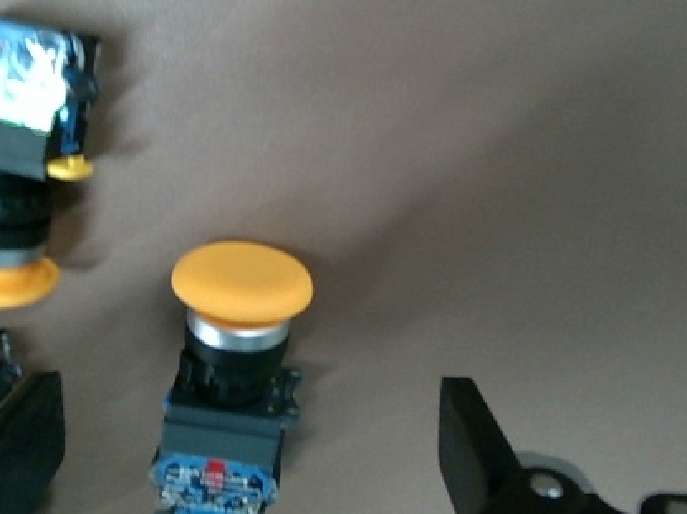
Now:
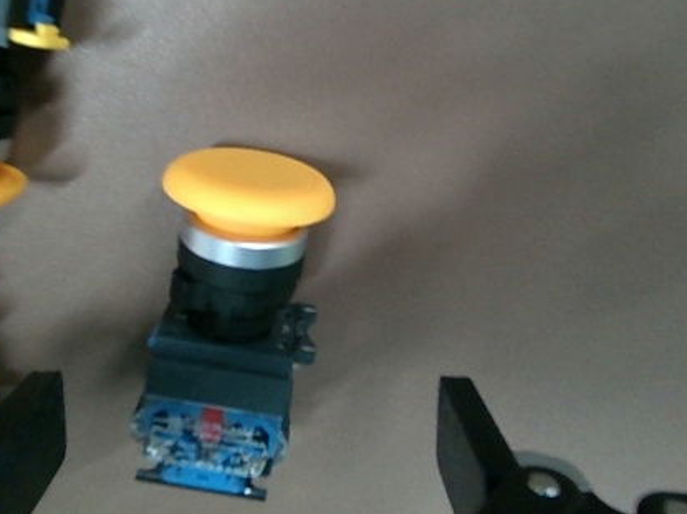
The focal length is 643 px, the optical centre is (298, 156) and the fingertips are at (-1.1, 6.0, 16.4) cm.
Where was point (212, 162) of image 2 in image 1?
[211, 262]
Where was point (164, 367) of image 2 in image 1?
[175, 430]
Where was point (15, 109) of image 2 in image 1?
[49, 216]
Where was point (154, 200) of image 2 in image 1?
[164, 283]
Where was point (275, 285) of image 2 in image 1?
[264, 362]
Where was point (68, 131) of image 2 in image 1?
[92, 227]
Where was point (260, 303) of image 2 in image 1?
[252, 377]
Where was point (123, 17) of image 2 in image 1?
[135, 135]
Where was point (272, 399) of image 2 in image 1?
[264, 453]
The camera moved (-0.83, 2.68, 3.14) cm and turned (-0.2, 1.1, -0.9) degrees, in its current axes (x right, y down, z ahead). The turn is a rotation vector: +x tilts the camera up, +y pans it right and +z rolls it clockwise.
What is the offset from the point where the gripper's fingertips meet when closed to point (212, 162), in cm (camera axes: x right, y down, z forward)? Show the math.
In image 1: (211, 262)
Lens distortion: small
With the camera's turn undone = (211, 262) rotated by (0.2, -1.1, 0.9) degrees = (197, 259)
Parallax in y = 259 − 162 = 97 px
Pixels from centre = 259 − 156 = 103 px
Depth = (focal length × move down − pixels from centre × move ahead) ÷ parallax = (643 × 2.68 − 103 × 3.14) ÷ 97 = (1723.24 − 323.42) ÷ 97 = 1399.82 ÷ 97 = 14.4 cm
Right of the camera = (x − centre x) × depth ÷ focal length = (212 − 298) × 14.4 ÷ 643 = -1.9 cm
Down from the camera = (y − centre y) × depth ÷ focal length = (162 − 156) × 14.4 ÷ 643 = 0.1 cm
From the fingertips = (right, down, depth) − fingertips = (-1.9, 0.1, 14.4) − (-1.1, 6.0, 16.4) = (-0.8, -5.9, -2.0) cm
If I closed now, would that point be between the fingertips? no
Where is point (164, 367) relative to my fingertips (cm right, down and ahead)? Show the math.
In image 1: (175, 430)
Lens distortion: small
With the camera's turn undone = (175, 430) rotated by (0.2, -1.1, 0.9) degrees = (158, 426)
Parallax in y = 426 − 367 = 59 px
Pixels from centre = 426 − 156 = 270 px
Depth = (focal length × move down − pixels from centre × move ahead) ÷ parallax = (643 × 2.68 − 270 × 3.14) ÷ 59 = (1723.24 − 847.8) ÷ 59 = 875.44 ÷ 59 = 14.8 cm
Right of the camera = (x − centre x) × depth ÷ focal length = (164 − 298) × 14.8 ÷ 643 = -3.1 cm
Down from the camera = (y − centre y) × depth ÷ focal length = (367 − 156) × 14.8 ÷ 643 = 4.9 cm
From the fingertips = (right, down, depth) − fingertips = (-3.1, 4.9, 14.8) − (-1.1, 6.0, 16.4) = (-2.0, -1.1, -1.6) cm
If I closed now, would that point be between the fingertips? maybe
